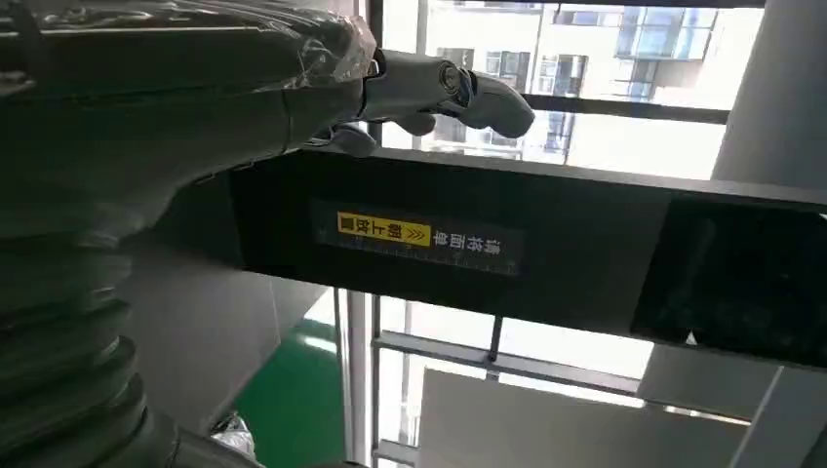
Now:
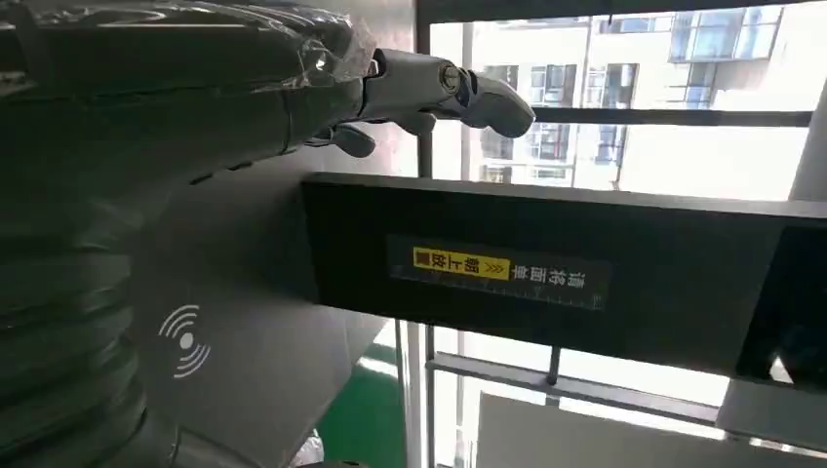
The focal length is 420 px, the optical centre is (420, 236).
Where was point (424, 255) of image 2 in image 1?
[348, 221]
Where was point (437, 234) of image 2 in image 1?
[361, 199]
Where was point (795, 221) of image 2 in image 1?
[680, 194]
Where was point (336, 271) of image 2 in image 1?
[262, 235]
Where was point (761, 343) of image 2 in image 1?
[650, 305]
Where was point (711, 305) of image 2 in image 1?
[611, 272]
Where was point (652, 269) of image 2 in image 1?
[561, 238]
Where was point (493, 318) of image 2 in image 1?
[415, 283]
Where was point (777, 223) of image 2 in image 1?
[666, 195]
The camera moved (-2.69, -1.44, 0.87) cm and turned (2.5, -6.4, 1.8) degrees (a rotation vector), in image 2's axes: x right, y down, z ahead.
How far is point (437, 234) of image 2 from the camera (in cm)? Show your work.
Same point in image 1: (361, 199)
Lens distortion: small
With the camera's turn undone = (361, 199) rotated by (-2.5, 6.4, -1.8) degrees = (408, 219)
Shift in x = 408 - 437 = -29 px
Pixels from centre = 408 - 420 = -12 px
Depth = (focal length * move right - pixels from centre * move ahead) / shift = (420 * (-2.69) - (-12) * 0.87) / (-29) = (-1129.8 - (-10.44)) / (-29) = -1119.36 / (-29) = 38.6 cm
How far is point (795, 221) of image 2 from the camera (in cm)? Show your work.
Same point in image 1: (680, 194)
Lens distortion: small
With the camera's turn undone = (680, 194) rotated by (-2.5, 6.4, -1.8) degrees = (747, 200)
Shift in x = 747 - 795 = -48 px
Pixels from centre = 747 - 420 = 327 px
Depth = (focal length * move right - pixels from centre * move ahead) / shift = (420 * (-2.69) - 327 * 0.87) / (-48) = (-1129.8 - 284.49) / (-48) = -1414.29 / (-48) = 29.5 cm
